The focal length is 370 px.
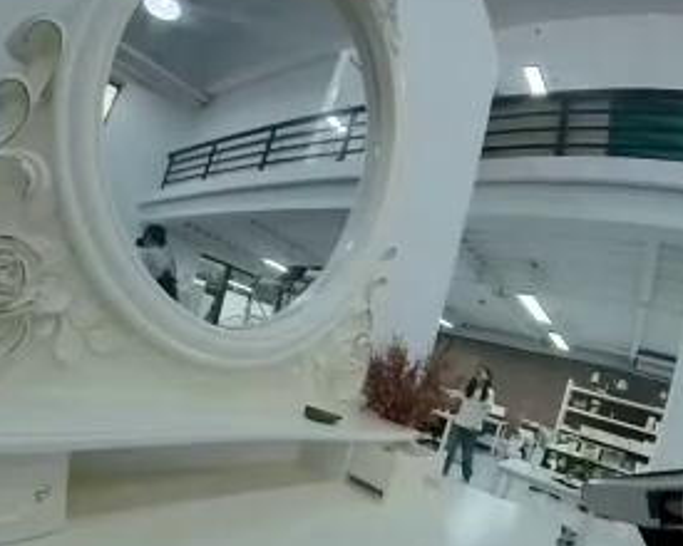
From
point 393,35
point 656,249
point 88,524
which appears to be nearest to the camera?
point 88,524

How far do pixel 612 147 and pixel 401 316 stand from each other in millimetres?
2833

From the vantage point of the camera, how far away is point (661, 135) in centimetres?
233.4

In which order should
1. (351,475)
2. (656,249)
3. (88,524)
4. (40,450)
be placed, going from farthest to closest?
(656,249) → (351,475) → (88,524) → (40,450)

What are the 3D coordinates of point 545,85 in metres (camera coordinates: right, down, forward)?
(2.300, -2.308, 4.099)

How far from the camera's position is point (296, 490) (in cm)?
42.5

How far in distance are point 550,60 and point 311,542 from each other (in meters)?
5.06

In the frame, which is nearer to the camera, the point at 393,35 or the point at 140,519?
the point at 140,519

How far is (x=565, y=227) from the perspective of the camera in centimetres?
271.4

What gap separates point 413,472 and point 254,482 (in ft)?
0.79

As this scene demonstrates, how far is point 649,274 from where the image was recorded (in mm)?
2851

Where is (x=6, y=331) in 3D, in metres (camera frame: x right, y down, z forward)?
(-0.288, 0.031, 0.263)

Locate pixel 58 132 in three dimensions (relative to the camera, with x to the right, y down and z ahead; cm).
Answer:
(-24.4, -13.7, 29.5)

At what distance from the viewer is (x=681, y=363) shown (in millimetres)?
1720

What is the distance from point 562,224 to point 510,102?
1.33 metres

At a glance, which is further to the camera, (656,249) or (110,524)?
(656,249)

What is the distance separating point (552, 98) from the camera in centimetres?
304.2

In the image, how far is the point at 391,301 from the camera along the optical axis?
2.433 ft

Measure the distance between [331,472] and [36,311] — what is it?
0.43 meters

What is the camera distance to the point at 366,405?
27.26 inches

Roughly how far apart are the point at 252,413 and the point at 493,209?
2.91 m

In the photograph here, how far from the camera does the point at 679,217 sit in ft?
6.60

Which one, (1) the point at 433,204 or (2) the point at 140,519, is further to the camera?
(1) the point at 433,204
